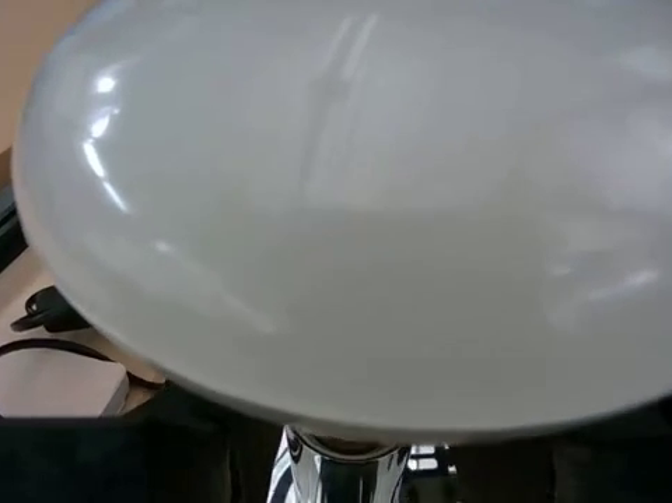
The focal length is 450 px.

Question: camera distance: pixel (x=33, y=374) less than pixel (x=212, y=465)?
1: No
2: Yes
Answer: 1

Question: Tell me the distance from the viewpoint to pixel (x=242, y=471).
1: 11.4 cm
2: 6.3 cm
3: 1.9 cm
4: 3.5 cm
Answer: 2

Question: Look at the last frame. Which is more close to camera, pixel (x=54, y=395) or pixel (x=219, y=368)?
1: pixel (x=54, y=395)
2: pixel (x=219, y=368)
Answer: 2

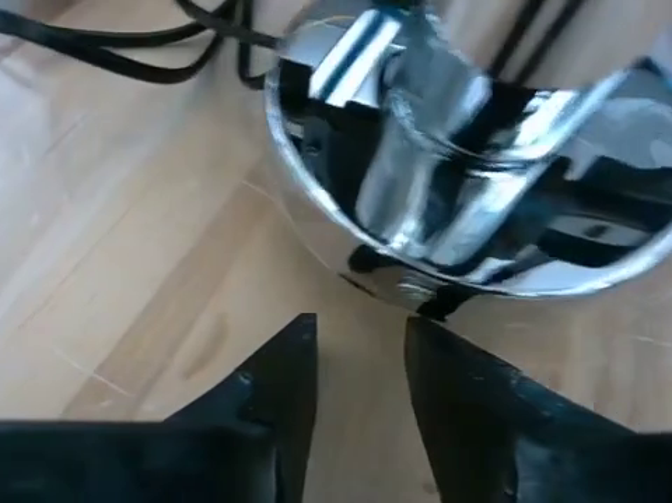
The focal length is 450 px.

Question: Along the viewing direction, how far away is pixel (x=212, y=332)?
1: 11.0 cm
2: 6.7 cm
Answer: 1

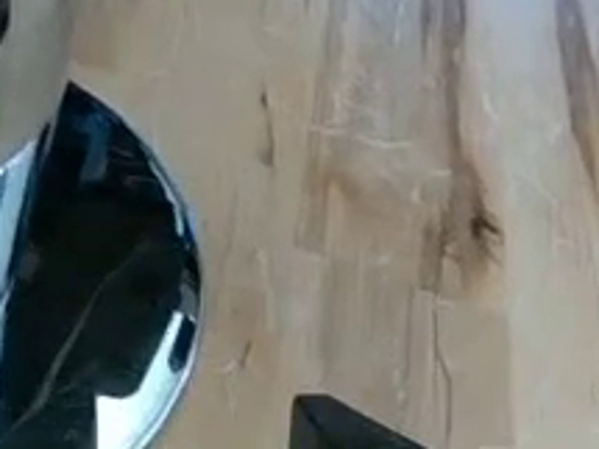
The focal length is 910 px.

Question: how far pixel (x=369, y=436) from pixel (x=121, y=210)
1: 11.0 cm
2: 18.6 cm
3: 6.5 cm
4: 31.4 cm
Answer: 3

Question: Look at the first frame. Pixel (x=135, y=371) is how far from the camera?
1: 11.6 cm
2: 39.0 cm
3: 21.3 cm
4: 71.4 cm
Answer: 3

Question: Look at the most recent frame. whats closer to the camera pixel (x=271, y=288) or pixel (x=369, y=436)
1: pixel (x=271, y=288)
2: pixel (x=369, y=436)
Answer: 2

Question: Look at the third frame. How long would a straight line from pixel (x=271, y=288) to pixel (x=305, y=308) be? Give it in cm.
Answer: 0.7 cm

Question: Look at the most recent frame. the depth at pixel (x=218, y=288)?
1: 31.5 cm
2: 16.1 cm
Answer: 2

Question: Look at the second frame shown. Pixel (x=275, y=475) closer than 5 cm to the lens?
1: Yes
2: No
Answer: 2

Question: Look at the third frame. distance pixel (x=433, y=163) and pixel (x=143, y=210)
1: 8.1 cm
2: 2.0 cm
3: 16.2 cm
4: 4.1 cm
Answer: 1

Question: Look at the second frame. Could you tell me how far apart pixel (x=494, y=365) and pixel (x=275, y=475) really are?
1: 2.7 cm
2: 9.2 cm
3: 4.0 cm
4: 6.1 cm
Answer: 3

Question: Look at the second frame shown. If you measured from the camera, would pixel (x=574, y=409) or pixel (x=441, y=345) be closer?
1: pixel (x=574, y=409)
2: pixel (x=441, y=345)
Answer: 1

